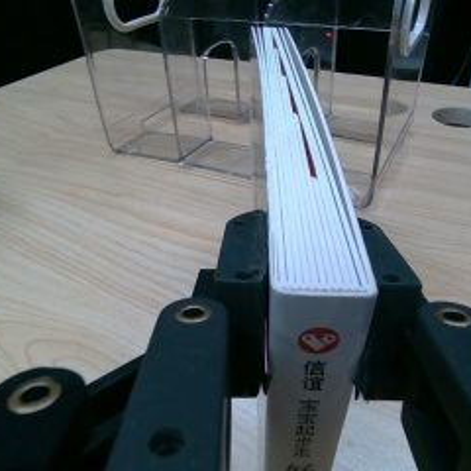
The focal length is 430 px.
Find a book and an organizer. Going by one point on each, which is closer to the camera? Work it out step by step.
Book: at (311, 197), depth ≈ 9.0 cm
Organizer: at (173, 89), depth ≈ 31.6 cm
Compare the depths: 9.0 < 31.6
Closer: book
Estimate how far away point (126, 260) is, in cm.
26.9
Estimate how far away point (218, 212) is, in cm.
30.4
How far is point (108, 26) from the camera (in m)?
0.34
